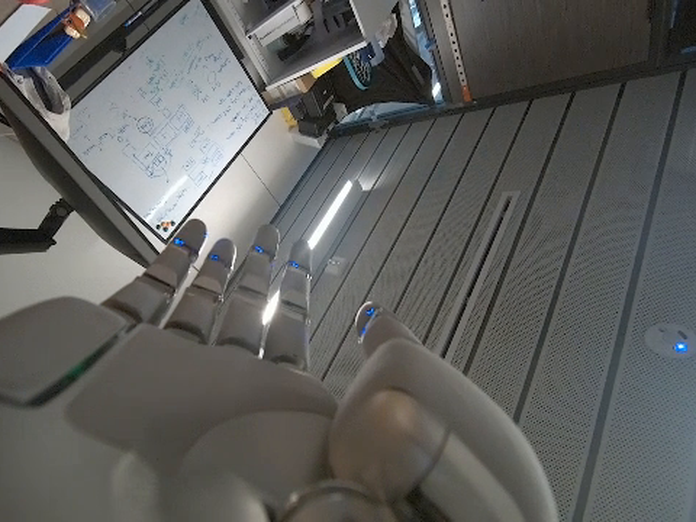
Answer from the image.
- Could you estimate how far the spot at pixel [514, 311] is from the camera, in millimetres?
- About 1415 millimetres.
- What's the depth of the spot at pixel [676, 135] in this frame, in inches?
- Maybe 61.7 inches.
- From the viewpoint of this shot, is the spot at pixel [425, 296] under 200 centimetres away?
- Yes
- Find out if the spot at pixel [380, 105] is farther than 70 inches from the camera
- Yes
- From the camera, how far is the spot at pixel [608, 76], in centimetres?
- Close to 185.1 centimetres.
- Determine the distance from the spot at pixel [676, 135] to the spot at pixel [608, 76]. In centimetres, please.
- ~47.4 centimetres
